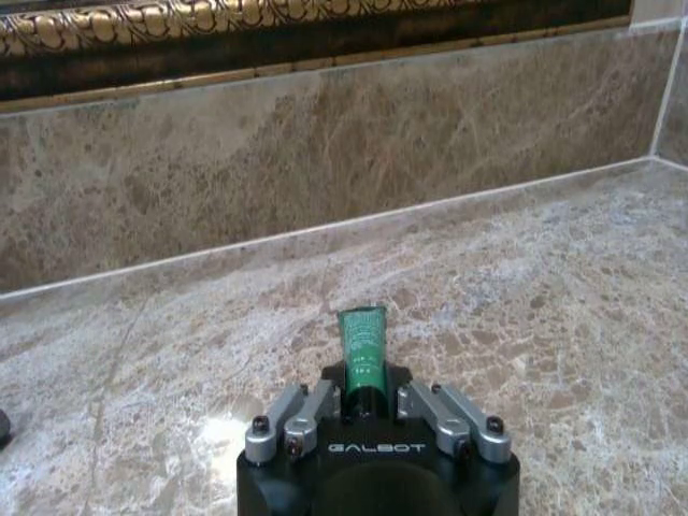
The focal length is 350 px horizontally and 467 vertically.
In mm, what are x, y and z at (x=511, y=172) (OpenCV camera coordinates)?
(194, -81, 410)

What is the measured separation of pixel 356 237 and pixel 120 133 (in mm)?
231

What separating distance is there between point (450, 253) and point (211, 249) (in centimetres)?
24.2

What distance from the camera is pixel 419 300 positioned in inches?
11.05

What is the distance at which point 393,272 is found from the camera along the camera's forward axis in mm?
312

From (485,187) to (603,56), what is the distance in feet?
0.55

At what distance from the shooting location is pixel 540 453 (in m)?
0.18

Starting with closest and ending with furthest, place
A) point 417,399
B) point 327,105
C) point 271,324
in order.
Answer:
point 417,399, point 271,324, point 327,105

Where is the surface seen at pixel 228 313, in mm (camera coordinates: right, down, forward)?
(-97, 30, 291)

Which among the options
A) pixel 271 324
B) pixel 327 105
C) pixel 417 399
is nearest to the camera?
pixel 417 399

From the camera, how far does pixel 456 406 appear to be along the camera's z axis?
5.78 inches

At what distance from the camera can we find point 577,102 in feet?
1.31

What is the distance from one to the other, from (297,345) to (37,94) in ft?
0.92

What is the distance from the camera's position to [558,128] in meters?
0.41

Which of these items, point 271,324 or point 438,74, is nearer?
point 271,324

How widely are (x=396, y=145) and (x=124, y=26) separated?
10.10 inches

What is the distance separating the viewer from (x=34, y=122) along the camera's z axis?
0.997ft

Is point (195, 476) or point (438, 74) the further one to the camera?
point (438, 74)

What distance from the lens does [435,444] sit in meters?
0.13

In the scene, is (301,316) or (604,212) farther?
(604,212)

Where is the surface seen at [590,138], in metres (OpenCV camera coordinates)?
(0.294, -0.113, 0.417)

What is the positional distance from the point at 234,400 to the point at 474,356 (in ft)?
0.52

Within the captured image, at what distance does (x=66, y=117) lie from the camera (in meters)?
0.31
